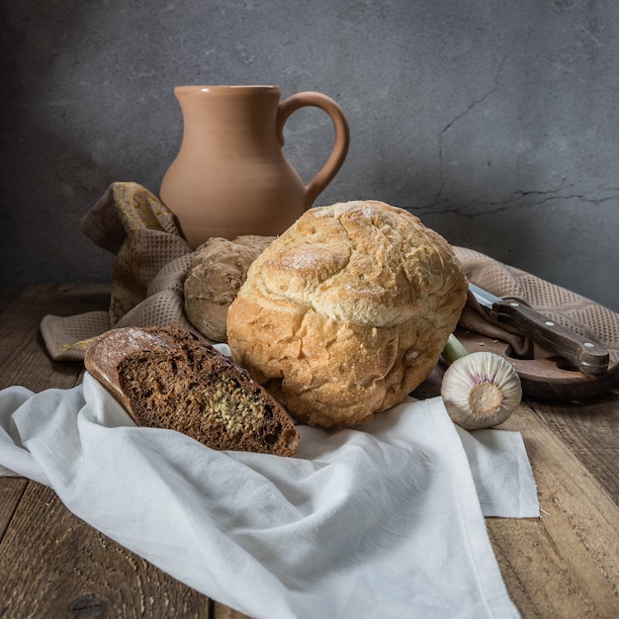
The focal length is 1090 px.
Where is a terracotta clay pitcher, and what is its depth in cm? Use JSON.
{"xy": [242, 161], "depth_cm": 108.1}
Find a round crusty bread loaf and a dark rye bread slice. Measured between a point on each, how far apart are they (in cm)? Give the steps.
Round crusty bread loaf: pixel (346, 311), depth ~ 77.5 cm
Dark rye bread slice: pixel (190, 391), depth ~ 76.3 cm
Difference in the image plane ~ 12.3 cm
Depth difference = 77.5 - 76.3 = 1.2 cm
Total distance = sqrt(difference in the image plane**2 + depth difference**2) = sqrt(12.3**2 + 1.2**2) = 12.4 cm
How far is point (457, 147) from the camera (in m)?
1.301
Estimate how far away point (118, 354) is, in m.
0.776
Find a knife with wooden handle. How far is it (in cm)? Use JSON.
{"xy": [546, 332], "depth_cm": 92.0}
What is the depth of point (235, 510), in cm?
69.0
